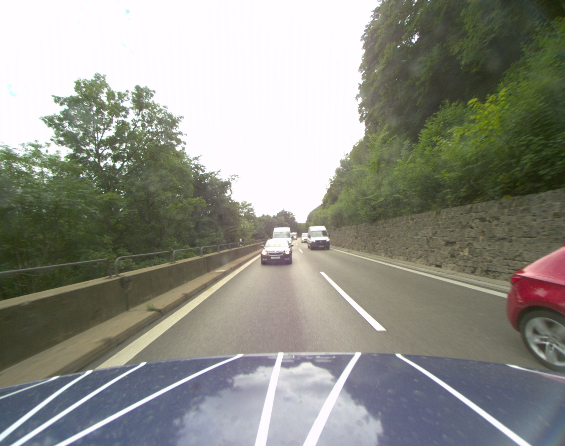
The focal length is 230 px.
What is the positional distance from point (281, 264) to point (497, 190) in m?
9.79

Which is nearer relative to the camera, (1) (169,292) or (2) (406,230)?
(1) (169,292)

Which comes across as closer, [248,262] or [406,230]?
[406,230]

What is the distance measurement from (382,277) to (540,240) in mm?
4276

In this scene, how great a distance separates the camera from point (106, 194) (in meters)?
13.7

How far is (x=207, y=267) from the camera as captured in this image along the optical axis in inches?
373

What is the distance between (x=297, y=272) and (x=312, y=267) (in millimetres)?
1557

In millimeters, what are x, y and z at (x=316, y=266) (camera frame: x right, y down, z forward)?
(1840, 2395, 12318)

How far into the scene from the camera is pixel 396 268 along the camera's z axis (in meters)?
10.8

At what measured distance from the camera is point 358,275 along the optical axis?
9.28m

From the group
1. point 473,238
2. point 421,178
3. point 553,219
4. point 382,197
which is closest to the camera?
point 553,219

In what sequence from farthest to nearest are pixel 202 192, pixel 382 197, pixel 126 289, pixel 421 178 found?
1. pixel 202 192
2. pixel 382 197
3. pixel 421 178
4. pixel 126 289

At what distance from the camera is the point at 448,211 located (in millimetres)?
9964

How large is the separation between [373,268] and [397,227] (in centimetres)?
374

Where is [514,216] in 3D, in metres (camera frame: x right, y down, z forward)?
(6.54, -0.16, 6.52)

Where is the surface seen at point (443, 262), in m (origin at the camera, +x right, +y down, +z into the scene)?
(2.97, 0.73, 4.21)

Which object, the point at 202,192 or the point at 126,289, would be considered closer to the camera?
the point at 126,289

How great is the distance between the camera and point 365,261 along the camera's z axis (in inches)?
530

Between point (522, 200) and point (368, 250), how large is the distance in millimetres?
10271

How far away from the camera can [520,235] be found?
244 inches

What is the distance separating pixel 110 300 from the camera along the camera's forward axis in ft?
13.6

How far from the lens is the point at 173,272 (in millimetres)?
6674

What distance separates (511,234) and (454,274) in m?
4.51
